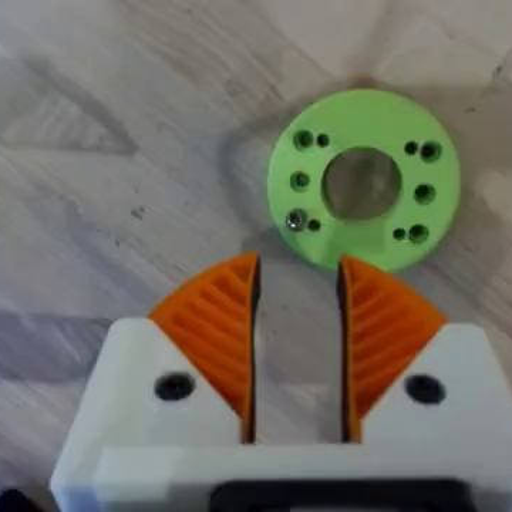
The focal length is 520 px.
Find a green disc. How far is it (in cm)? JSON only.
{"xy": [364, 179], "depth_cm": 25.5}
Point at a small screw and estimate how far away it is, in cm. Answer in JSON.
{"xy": [293, 221], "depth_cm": 25.4}
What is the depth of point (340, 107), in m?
0.240
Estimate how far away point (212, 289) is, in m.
0.174
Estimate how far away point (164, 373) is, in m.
0.143
